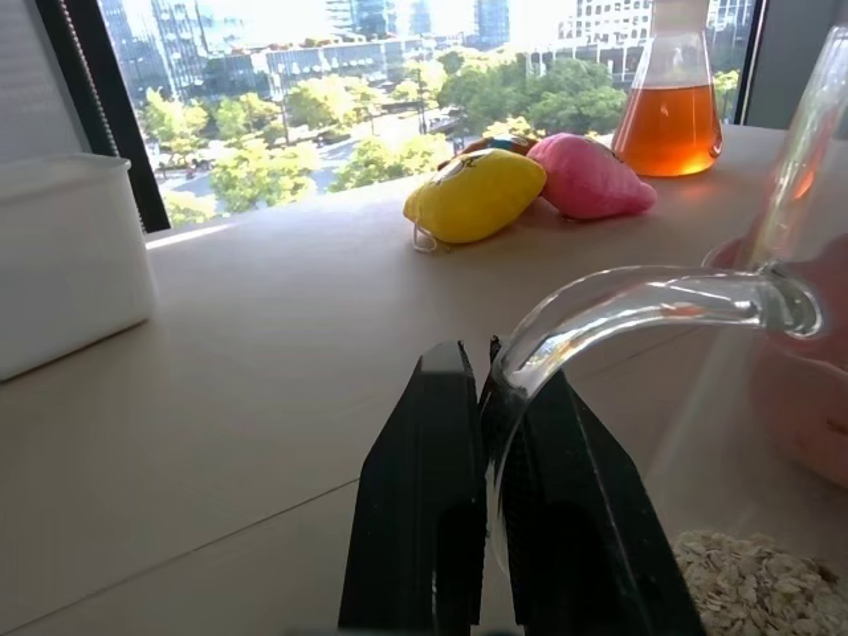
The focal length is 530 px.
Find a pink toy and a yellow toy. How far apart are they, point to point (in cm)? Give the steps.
Pink toy: at (588, 175), depth ~ 40.5 cm
Yellow toy: at (476, 194), depth ~ 39.5 cm
Gap in the image plane ~ 8.9 cm
Depth gap = 40.5 - 39.5 = 1.0 cm
Total distance = sqrt(gap in the image plane**2 + depth gap**2) = sqrt(8.9**2 + 1.0**2) = 9.0 cm
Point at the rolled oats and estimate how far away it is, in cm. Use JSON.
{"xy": [755, 583], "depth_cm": 15.1}
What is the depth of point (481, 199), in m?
0.396
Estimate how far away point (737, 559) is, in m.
0.156
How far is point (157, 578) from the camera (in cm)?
17.9
